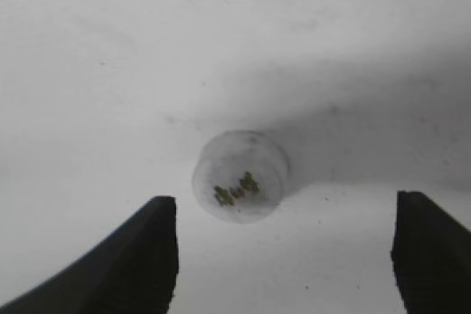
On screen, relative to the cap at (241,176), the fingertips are lower.
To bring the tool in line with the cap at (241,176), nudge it left.
